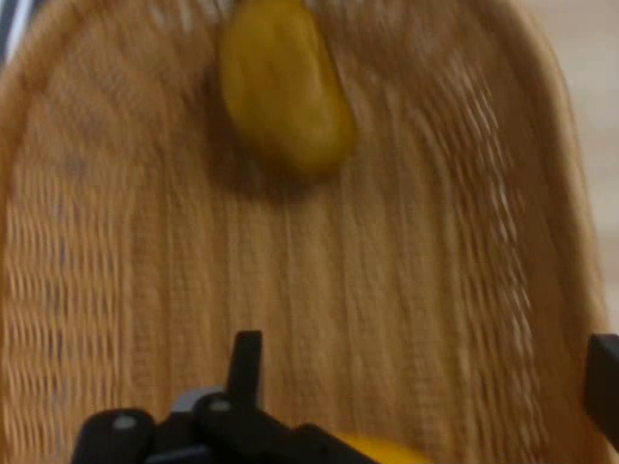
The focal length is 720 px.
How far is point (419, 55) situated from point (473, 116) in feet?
0.135

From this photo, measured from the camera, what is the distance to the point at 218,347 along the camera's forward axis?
0.357 metres

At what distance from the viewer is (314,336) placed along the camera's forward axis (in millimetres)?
350

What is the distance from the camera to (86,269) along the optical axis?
0.355 metres

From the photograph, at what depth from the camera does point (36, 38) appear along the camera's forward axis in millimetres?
321

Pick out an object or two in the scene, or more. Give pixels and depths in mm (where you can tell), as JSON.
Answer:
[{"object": "yellow pepper", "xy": [389, 447]}, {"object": "fruit", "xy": [281, 80], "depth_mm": 316}, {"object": "basket", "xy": [97, 294], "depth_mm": 356}]

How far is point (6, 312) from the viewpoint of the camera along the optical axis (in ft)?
1.055

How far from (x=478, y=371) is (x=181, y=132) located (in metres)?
0.192

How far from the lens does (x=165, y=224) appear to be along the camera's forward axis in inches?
14.70

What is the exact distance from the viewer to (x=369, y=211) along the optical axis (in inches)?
13.98

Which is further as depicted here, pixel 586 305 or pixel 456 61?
pixel 456 61

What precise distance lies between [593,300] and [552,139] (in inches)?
2.52

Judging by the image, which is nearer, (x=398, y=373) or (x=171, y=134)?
(x=398, y=373)

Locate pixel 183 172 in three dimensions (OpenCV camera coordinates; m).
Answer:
(-0.066, -0.031, 0.377)

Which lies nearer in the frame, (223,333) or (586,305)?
(586,305)

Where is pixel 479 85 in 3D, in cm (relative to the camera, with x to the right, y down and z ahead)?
(7.7, -6.6, 32.8)

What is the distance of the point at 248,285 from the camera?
0.360 meters

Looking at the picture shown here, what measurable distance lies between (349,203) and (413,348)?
3.02 inches
